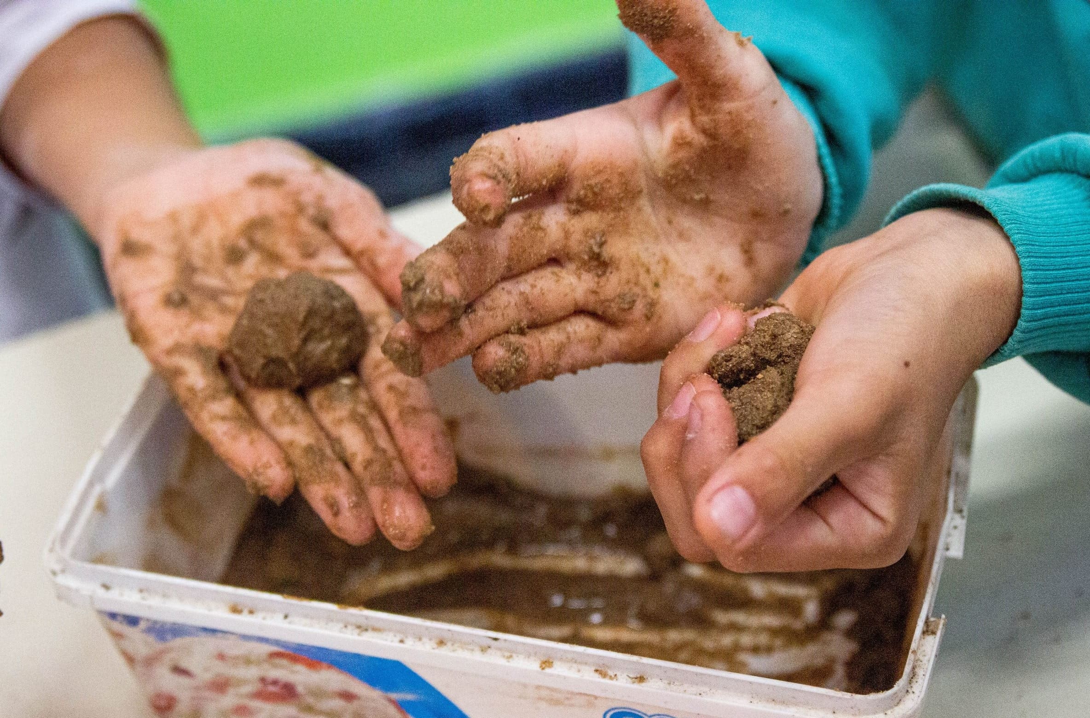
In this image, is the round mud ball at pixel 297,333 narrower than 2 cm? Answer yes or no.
No
